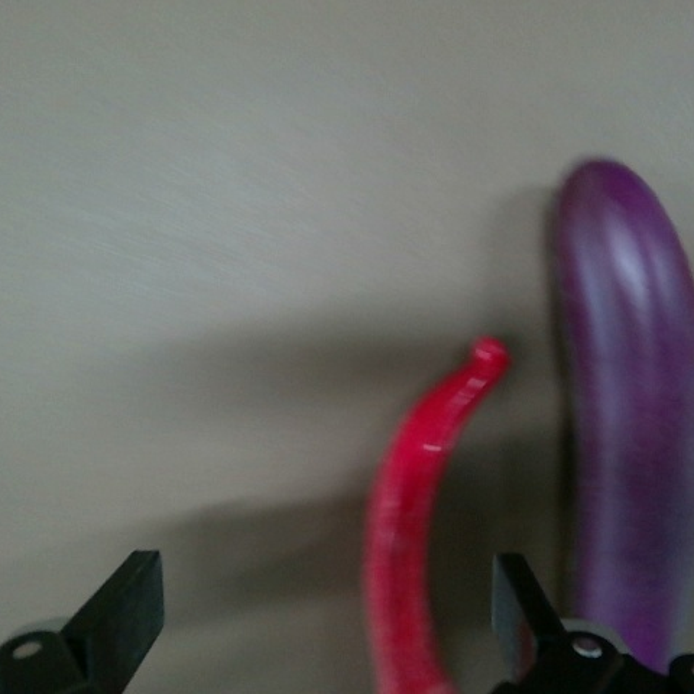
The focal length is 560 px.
**Question:** Is the red chili pepper @ (404, 642) found on the right side of the jaws from the camera's view? Format: JSON
**Answer:** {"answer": true}

**Question:** Is the purple eggplant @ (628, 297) found on the right side of the jaws from the camera's view? Format: JSON
**Answer:** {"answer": true}

**Question:** How far is it, along the gripper's heading, from the fingertips to the red chili pepper @ (404, 642)? (Unit: metres) Format: JSON
**Answer:** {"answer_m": 0.013}

**Question:** In the gripper's frame of reference, is the purple eggplant up or down from the jaws' axis, and how much? (Unit: metres) Format: JSON Use signs: + is up.
**Answer:** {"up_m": 0.078}

